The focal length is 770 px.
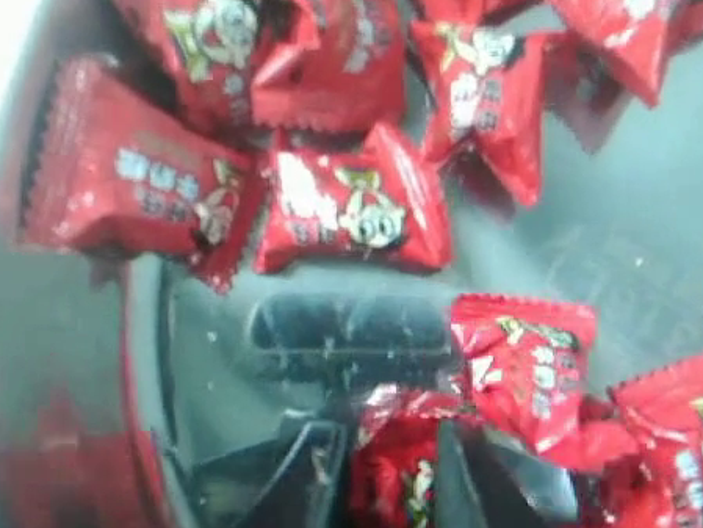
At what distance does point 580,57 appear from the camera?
0.149 meters

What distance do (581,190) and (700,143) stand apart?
0.087ft

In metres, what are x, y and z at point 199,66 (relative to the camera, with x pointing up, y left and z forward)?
(0.034, 0.026, 0.134)

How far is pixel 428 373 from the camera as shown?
153 mm

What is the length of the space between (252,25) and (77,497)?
85mm

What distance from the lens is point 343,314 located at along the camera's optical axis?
0.151 metres

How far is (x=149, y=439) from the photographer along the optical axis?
0.487ft

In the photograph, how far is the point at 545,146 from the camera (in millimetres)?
156

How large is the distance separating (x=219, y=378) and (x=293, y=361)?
1.4 centimetres

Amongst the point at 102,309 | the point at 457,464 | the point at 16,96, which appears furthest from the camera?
the point at 102,309

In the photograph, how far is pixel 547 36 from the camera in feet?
0.457

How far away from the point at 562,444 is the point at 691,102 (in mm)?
80

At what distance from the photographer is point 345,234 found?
0.137m

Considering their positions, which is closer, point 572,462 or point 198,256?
point 572,462

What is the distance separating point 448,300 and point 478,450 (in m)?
0.054

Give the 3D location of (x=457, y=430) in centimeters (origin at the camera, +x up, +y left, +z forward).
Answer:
(-2.4, -1.6, 11.2)

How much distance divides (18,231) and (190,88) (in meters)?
0.036

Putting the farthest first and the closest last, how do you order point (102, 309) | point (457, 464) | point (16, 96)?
1. point (102, 309)
2. point (16, 96)
3. point (457, 464)

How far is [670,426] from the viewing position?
0.127m

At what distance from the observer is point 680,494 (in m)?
0.120

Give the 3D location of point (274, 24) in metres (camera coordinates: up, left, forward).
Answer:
(0.041, 0.013, 0.135)

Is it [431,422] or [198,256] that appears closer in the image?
[431,422]
